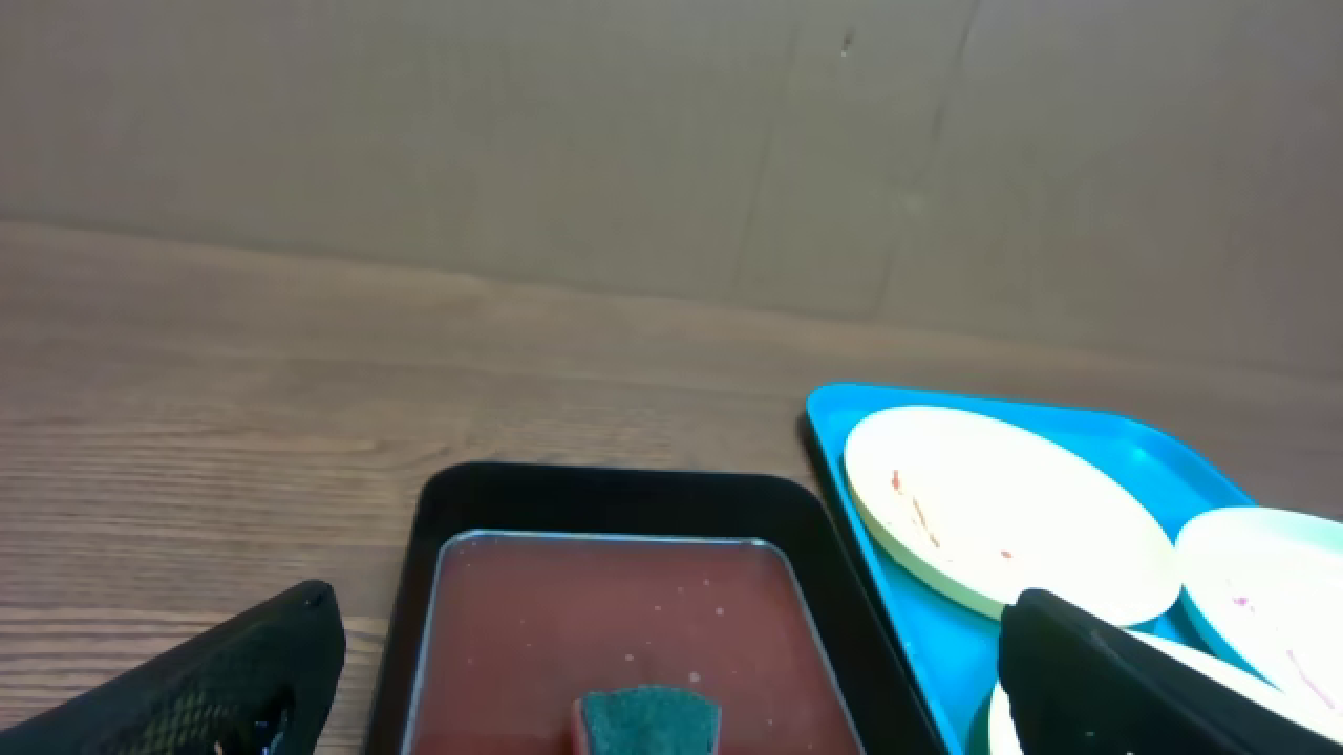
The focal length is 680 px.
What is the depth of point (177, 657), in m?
0.069
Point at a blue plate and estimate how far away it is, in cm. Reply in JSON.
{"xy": [1155, 464], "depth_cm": 49.9}
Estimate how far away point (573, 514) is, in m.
0.336
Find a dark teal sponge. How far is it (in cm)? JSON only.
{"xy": [645, 720], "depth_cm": 23.0}
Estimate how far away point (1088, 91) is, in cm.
57.6
